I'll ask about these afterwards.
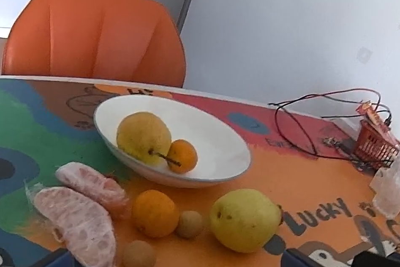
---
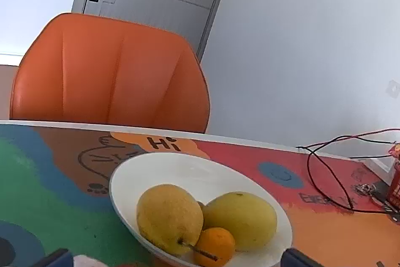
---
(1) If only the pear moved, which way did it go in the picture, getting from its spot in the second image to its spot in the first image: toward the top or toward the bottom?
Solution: toward the top
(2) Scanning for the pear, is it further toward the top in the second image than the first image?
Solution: no
